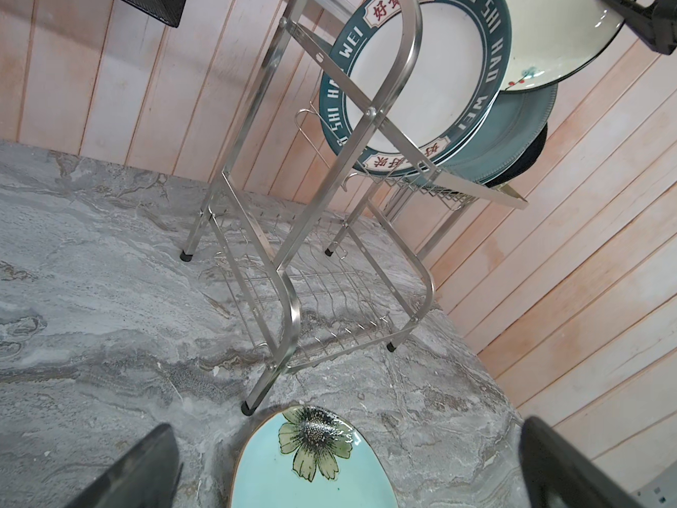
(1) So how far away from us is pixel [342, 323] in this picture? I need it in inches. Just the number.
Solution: 23.5
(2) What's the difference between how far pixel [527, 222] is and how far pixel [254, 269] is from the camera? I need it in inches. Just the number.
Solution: 9.3
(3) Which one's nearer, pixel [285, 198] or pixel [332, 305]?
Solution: pixel [332, 305]
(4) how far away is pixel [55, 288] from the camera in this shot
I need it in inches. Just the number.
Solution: 14.9
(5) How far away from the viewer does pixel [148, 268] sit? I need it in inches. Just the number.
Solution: 18.0
